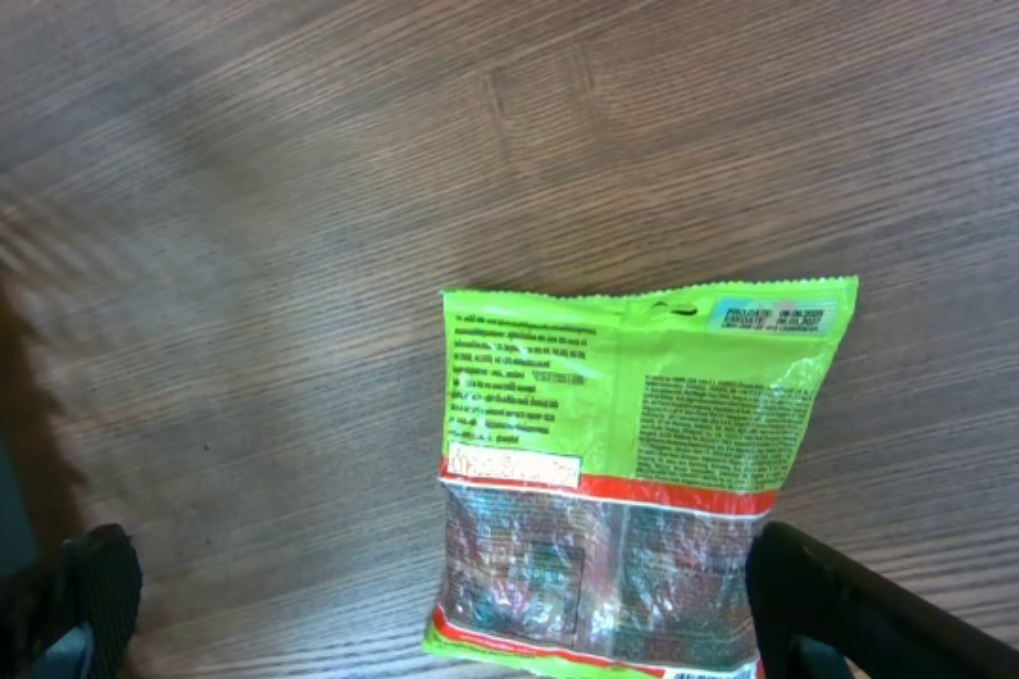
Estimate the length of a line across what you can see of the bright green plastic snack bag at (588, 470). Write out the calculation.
Actual size ~ 12.3 cm
Endpoints: (442, 462), (781, 481)
Apparent size = sqrt((781 - 442)**2 + (481 - 462)**2) = 340 px
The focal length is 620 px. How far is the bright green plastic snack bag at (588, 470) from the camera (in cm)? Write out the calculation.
Depth = focal length * actual size / apparent size = 620 * 12.3 / 340 = 22.4 cm
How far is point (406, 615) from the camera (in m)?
0.274
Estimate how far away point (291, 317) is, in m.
0.264
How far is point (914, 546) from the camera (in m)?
0.241
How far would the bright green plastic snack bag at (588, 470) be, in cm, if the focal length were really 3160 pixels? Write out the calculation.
Depth = focal length * actual size / apparent size = 3160 * 12.3 / 340 = 114.3 cm
